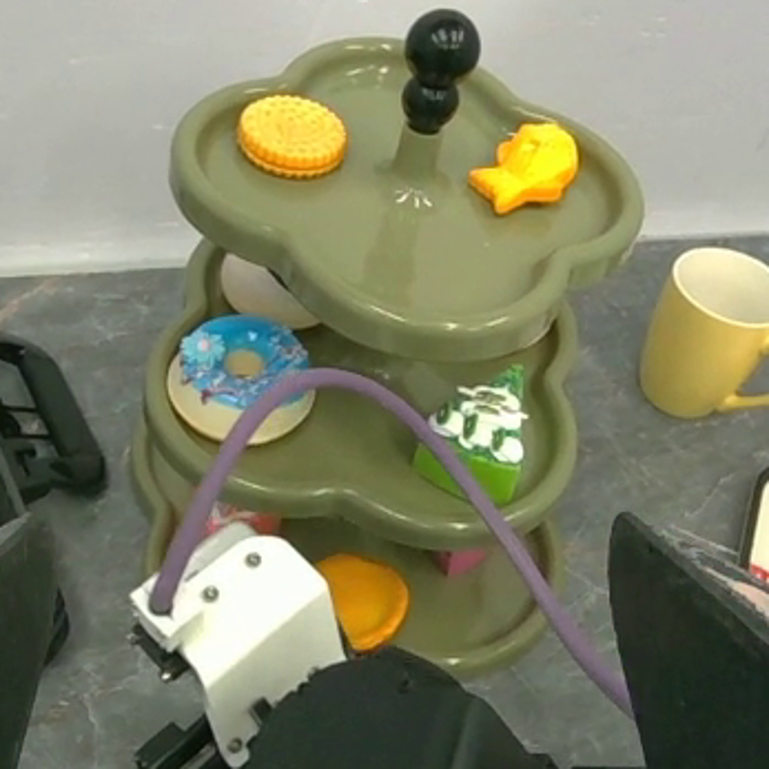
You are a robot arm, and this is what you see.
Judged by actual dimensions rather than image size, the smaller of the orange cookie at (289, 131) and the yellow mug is the orange cookie.
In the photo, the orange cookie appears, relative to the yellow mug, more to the left.
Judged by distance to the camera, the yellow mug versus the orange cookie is farther.
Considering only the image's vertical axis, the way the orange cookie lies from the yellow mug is up.
